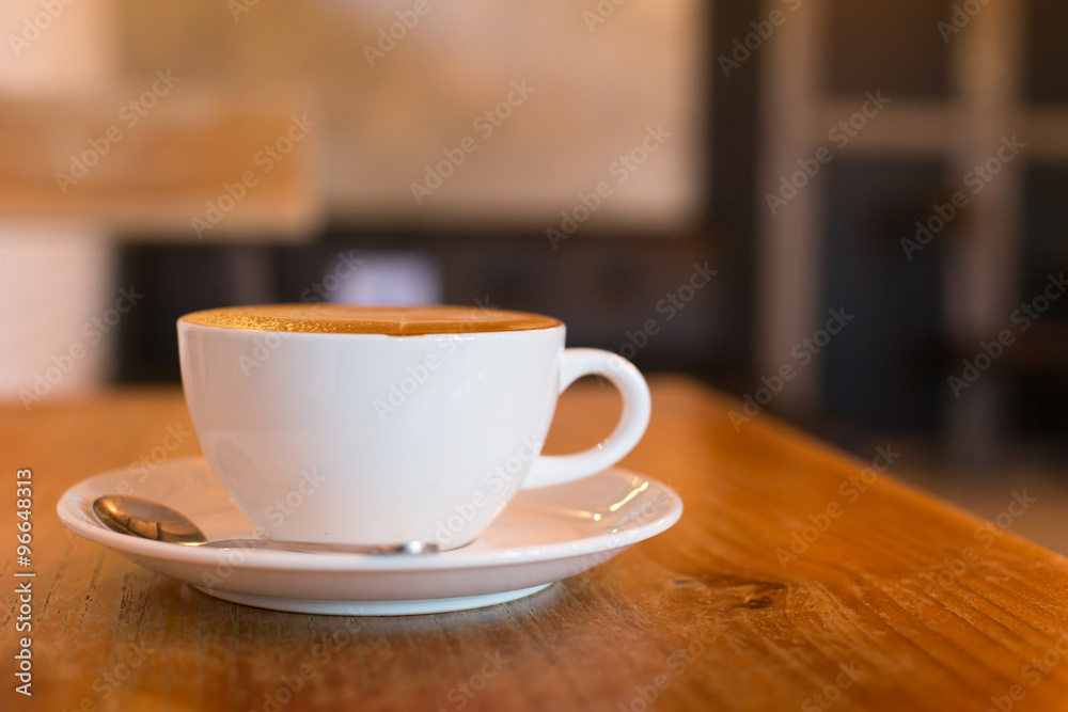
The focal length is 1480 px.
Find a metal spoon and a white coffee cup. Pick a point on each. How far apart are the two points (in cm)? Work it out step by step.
Metal spoon: pixel (192, 536), depth ≈ 38.6 cm
White coffee cup: pixel (390, 424), depth ≈ 36.9 cm
Difference across the image ≈ 6.1 cm
Depth difference = 38.6 - 36.9 = 1.7 cm
Distance = √(difference across the image² + depth difference²) = √(6.1² + 1.7²) = 6.3 cm
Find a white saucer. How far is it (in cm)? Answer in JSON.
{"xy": [386, 581], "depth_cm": 34.5}
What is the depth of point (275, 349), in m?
0.367
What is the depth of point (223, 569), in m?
0.345
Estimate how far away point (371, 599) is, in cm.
35.1
